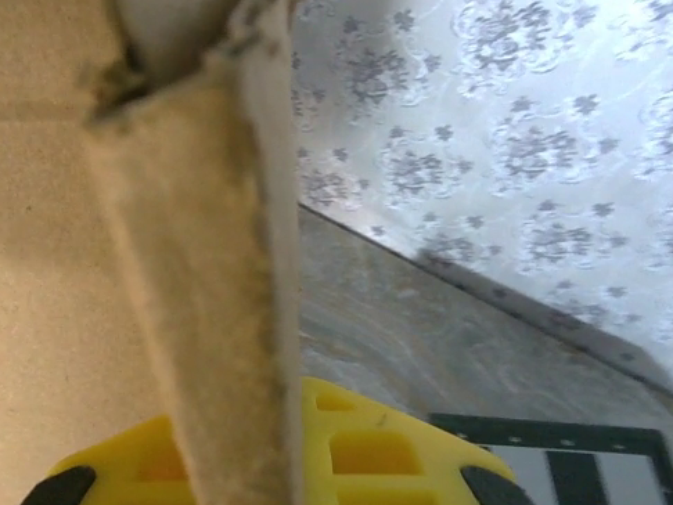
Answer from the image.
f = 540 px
How far away along the pointing direction is the checkerboard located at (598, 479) from the gripper fingertips?
[1] 177 mm
[2] 280 mm
Answer:
1
Operator question: is the checkerboard to the gripper's left in this view?
[1] No
[2] Yes
Answer:
1
From the hand camera, give the checkerboard's vertical offset from the gripper centerline.
[1] 251 mm up
[2] 251 mm down
Answer:
2
